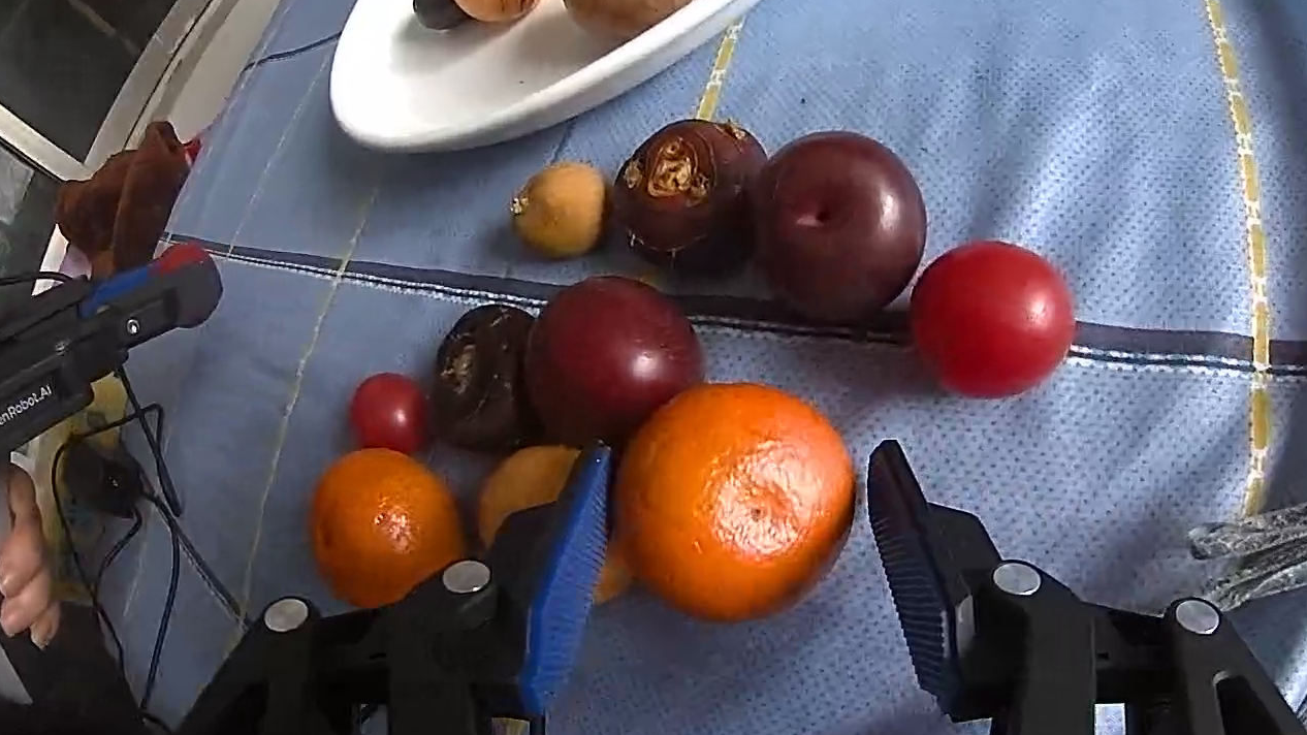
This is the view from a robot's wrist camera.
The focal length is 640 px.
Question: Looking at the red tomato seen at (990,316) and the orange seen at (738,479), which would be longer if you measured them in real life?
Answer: The orange

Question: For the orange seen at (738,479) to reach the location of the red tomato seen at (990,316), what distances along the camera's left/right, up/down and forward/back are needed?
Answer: 46 millimetres right; 27 millimetres up; 7 millimetres forward

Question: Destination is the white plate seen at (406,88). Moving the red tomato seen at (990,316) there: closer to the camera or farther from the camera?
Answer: Farther

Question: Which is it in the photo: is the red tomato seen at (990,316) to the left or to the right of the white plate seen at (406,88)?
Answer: Right

